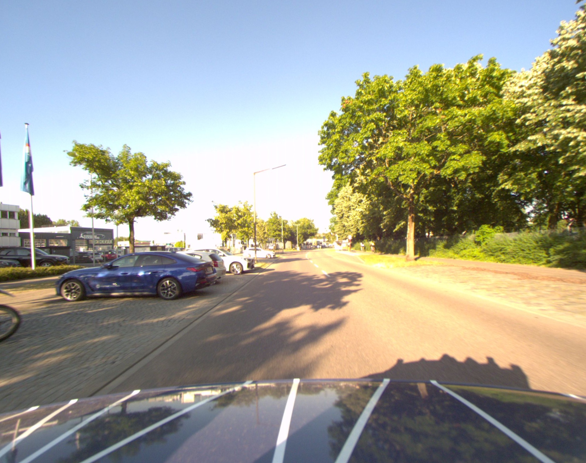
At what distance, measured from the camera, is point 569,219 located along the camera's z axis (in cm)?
2194

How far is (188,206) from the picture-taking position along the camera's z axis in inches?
748

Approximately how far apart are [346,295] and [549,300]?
5741mm

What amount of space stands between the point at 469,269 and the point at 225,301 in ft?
46.6

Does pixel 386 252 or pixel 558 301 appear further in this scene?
pixel 386 252

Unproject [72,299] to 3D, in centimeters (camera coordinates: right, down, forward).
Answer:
(-652, 202, 787)

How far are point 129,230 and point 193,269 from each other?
39.3 ft

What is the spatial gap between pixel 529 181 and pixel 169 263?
18.5 m

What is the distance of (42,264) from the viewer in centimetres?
1832

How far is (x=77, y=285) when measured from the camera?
7.82 metres

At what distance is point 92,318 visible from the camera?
6.54m

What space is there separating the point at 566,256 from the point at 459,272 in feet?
14.4

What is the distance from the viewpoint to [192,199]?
19386mm

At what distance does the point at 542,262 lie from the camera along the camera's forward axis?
522 inches

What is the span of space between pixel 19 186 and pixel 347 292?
1775 centimetres

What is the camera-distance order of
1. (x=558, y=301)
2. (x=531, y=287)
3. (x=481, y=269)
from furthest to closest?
(x=481, y=269), (x=531, y=287), (x=558, y=301)

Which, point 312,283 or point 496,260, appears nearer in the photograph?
point 312,283

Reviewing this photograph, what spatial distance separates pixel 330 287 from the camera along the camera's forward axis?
10694mm

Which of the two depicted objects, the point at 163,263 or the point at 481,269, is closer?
the point at 163,263

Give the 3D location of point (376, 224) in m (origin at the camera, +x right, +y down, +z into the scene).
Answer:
(10.76, -0.84, 34.35)

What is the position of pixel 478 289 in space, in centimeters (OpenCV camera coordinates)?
(681, 213, 957)

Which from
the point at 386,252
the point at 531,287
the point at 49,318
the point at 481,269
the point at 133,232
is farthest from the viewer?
the point at 386,252

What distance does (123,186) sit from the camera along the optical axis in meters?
17.6
